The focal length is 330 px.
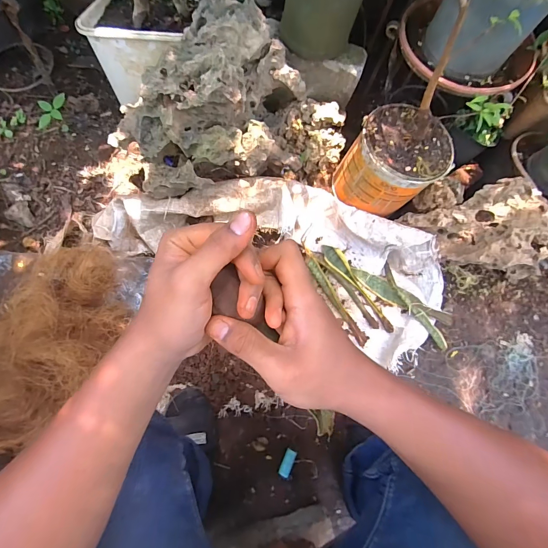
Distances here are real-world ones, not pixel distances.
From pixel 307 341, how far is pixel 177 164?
59.3 centimetres

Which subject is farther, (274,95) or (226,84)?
(274,95)

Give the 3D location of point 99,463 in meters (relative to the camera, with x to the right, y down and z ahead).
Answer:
(-0.122, 0.129, 0.234)

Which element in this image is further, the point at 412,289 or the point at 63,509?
the point at 412,289

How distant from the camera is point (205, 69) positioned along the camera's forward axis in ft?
1.79

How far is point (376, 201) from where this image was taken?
0.70 metres

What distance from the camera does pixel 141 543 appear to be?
1.022 feet

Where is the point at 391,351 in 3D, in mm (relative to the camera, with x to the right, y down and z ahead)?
(257, 166, 768)

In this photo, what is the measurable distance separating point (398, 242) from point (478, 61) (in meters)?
0.35

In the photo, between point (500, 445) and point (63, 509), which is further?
point (500, 445)

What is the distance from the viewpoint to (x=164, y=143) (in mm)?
635

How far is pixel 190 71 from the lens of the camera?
53.8cm

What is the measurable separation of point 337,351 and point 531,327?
81.2cm

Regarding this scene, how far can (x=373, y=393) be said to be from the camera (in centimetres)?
25.1

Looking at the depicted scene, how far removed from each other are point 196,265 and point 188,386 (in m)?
0.59

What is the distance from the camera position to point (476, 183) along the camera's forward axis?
0.80 metres

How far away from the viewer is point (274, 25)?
2.359 feet

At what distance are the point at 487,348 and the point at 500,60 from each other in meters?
0.60

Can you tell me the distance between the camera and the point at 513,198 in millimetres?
675

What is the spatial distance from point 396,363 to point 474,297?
265mm

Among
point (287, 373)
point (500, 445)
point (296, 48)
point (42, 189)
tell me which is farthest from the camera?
point (42, 189)

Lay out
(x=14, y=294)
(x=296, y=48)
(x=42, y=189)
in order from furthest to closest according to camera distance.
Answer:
(x=42, y=189)
(x=296, y=48)
(x=14, y=294)

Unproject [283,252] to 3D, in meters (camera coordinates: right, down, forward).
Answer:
(0.006, -0.017, 0.241)
